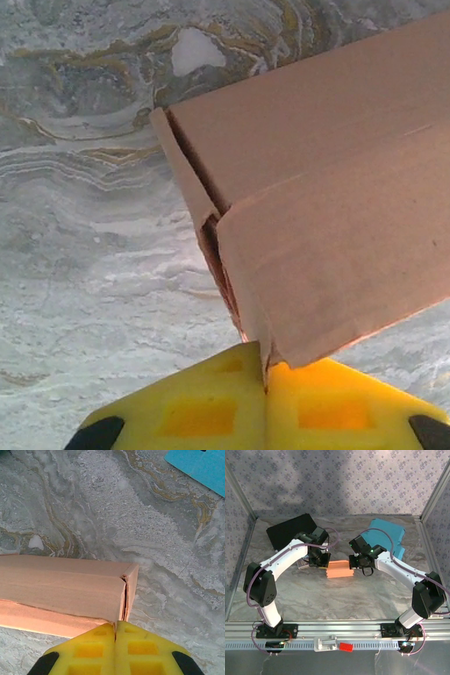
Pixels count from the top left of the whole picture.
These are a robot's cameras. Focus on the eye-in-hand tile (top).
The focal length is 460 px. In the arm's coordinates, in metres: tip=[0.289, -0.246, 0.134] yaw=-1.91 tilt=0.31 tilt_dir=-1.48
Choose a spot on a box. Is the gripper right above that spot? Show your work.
Box: pixel (402, 185)
Where the gripper would land: (187, 196)
Gap right in the image ≈ 0.025 m
Gap up in the image ≈ 0.038 m
Image right, in the arm's axes = (cos(yaw), sin(yaw)) = (cos(-1.91), sin(-1.91)) = (-0.333, -0.943)
Image up, in the arm's axes = (-sin(yaw), cos(yaw)) = (0.943, -0.333)
Move = gap right × image right + gap up × image up = 0.025 × (-0.333, -0.943) + 0.038 × (0.943, -0.333) = (0.028, -0.036) m
Target = tip + move = (0.289, -0.246) + (0.028, -0.036) = (0.317, -0.282) m
Length of the move = √(0.028² + (-0.036)²) = 0.046 m
Lined up (within 0.02 m)? 0.046 ≥ 0.02, so no
